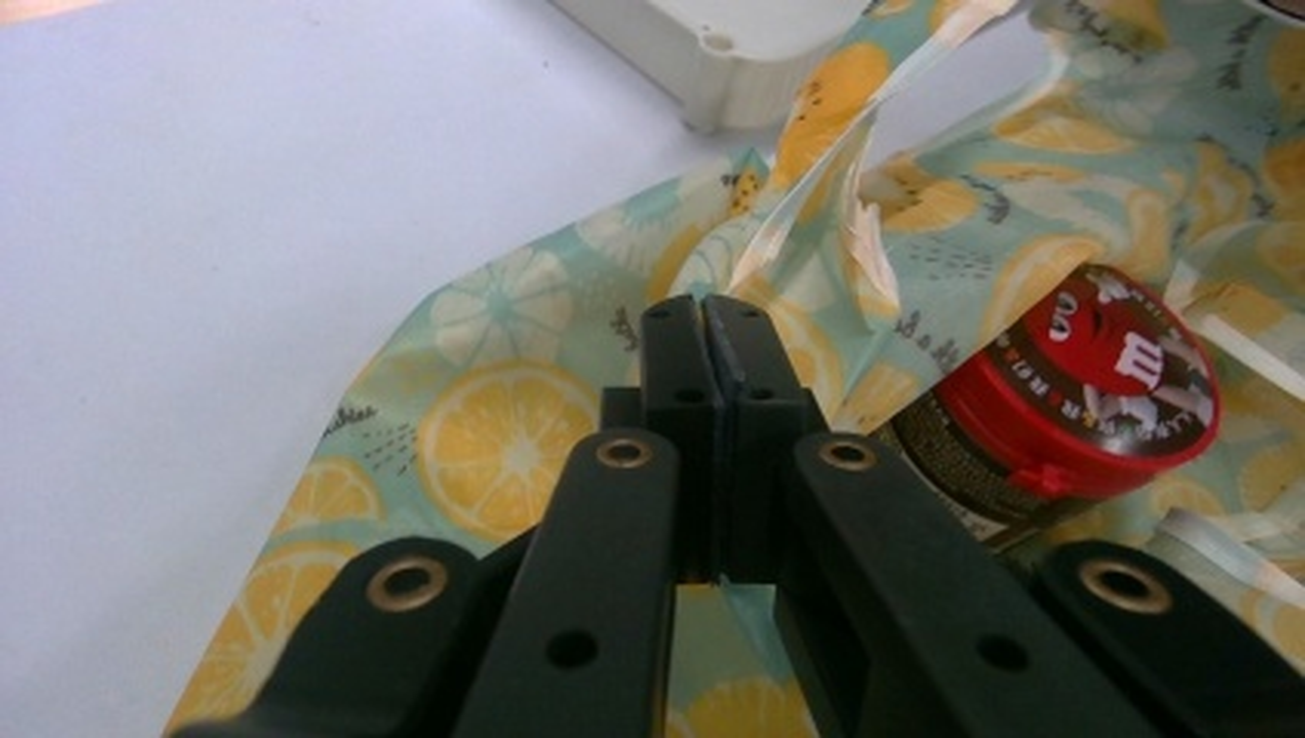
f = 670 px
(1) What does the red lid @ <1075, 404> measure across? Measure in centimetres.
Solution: roughly 4.2 centimetres
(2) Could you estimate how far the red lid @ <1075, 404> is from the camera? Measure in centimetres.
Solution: roughly 14.2 centimetres
